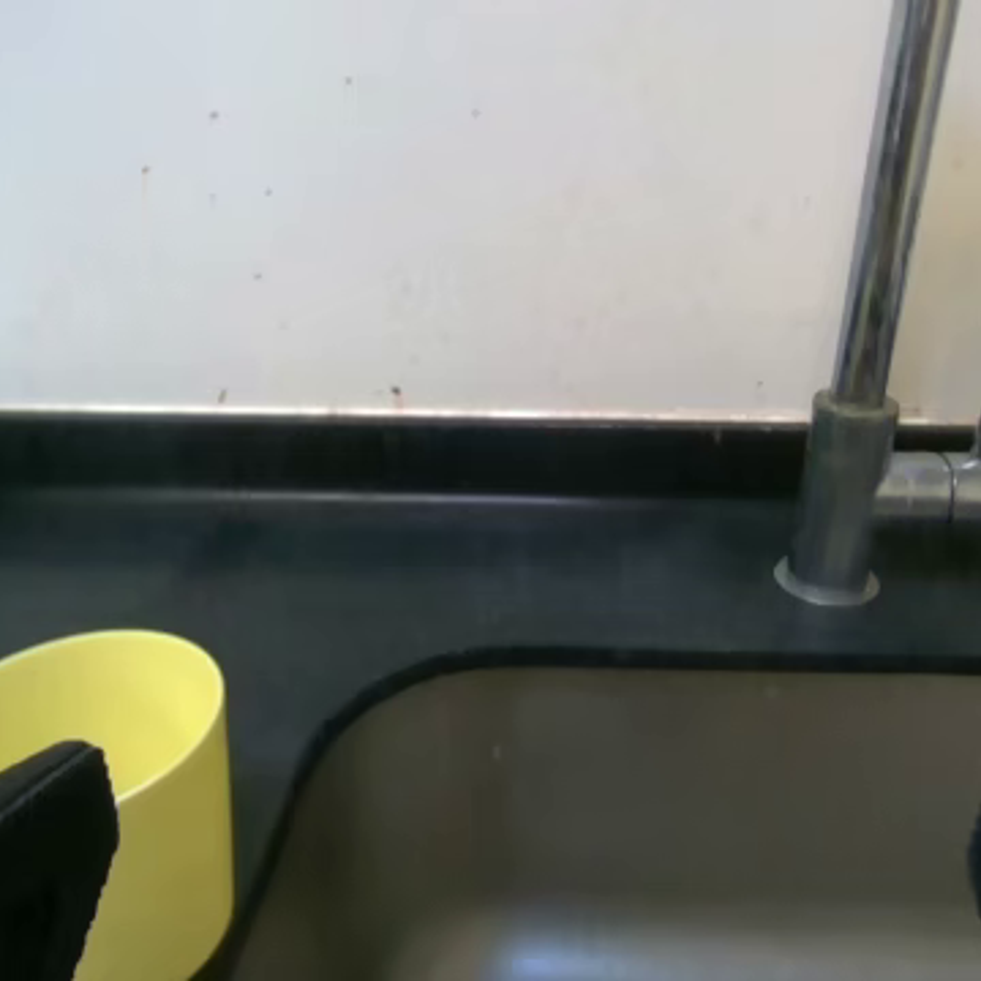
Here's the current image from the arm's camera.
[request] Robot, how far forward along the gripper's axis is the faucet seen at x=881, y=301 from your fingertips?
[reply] around 30.1 centimeters
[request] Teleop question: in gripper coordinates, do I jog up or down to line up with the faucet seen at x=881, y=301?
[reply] down
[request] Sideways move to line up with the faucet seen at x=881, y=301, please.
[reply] right 13.4 centimeters
